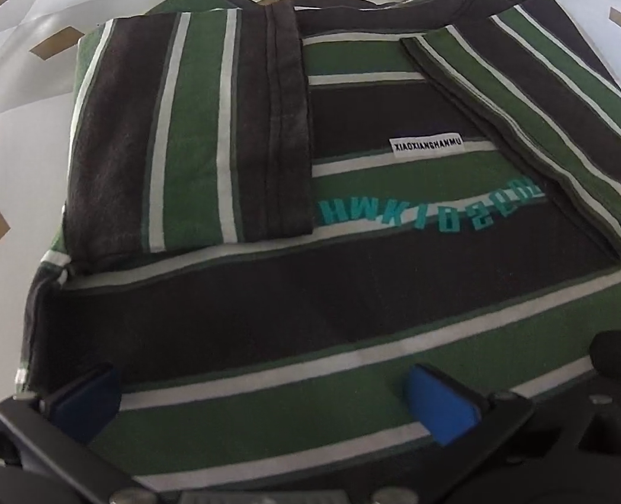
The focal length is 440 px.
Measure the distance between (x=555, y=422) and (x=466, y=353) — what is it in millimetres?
76

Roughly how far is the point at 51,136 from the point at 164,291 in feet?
0.412

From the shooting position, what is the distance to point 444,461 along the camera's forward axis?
71mm

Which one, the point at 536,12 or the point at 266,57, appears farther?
the point at 536,12

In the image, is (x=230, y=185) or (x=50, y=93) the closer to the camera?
(x=230, y=185)

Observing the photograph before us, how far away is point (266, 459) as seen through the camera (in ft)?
0.453

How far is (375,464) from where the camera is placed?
13.8cm

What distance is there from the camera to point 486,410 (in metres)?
0.097

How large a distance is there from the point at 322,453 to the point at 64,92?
24.6cm

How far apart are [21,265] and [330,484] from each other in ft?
0.538

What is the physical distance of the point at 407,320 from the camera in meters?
0.166

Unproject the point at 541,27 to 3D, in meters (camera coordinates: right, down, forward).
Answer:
(0.172, -0.162, 0.259)

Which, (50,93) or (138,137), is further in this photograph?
(50,93)

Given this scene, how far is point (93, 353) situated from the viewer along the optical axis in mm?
153

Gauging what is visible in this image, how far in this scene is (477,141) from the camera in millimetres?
212

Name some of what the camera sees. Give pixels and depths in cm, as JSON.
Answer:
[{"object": "T-shirt", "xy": [313, 285], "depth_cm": 17.2}, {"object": "white label", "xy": [427, 144], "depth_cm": 21.0}]

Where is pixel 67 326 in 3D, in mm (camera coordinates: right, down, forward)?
(-98, 30, 158)

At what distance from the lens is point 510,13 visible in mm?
263
